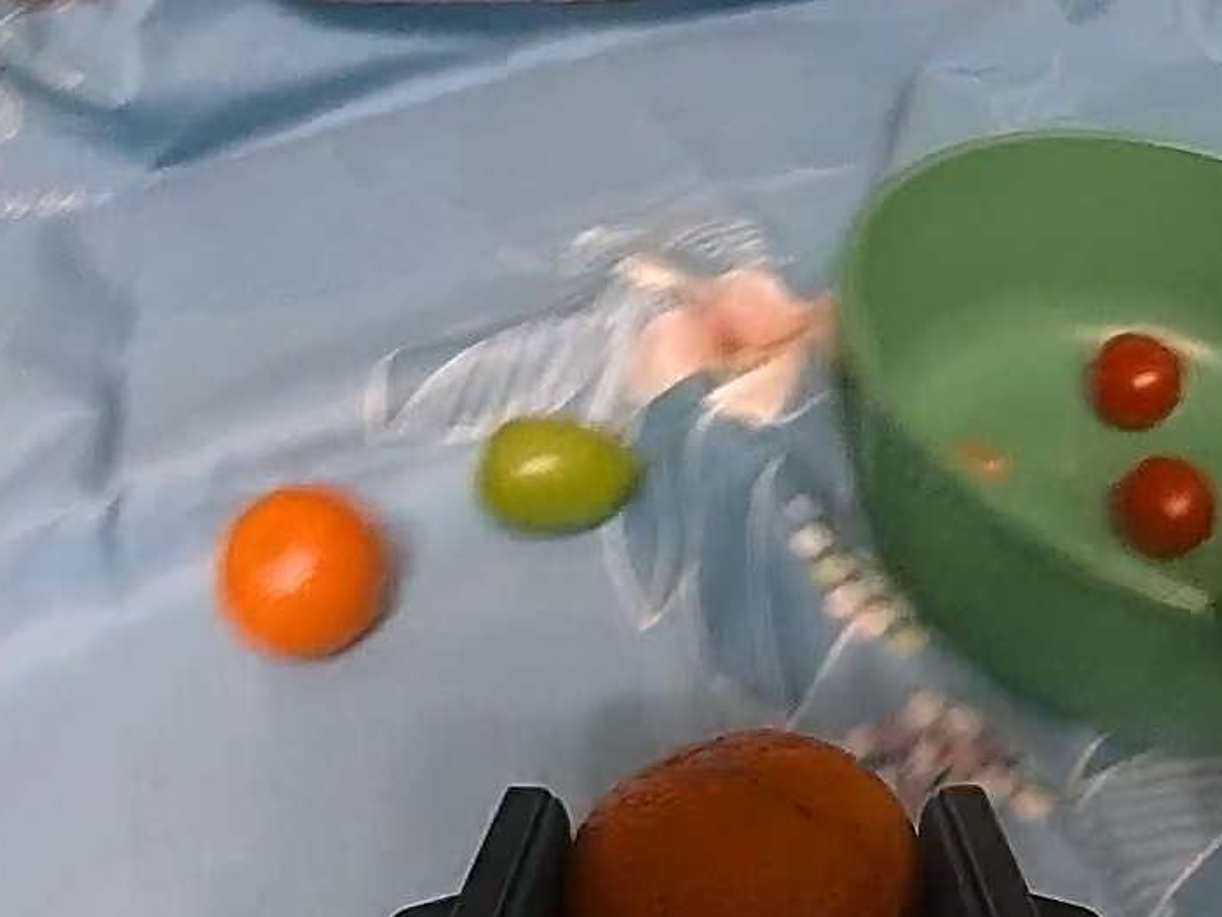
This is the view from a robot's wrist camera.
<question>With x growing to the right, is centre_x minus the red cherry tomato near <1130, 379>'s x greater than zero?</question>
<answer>No.</answer>
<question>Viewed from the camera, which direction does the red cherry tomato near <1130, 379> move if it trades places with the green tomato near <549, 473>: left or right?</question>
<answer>Left.</answer>
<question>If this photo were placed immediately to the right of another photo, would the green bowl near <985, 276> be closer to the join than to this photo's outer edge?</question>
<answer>No.</answer>
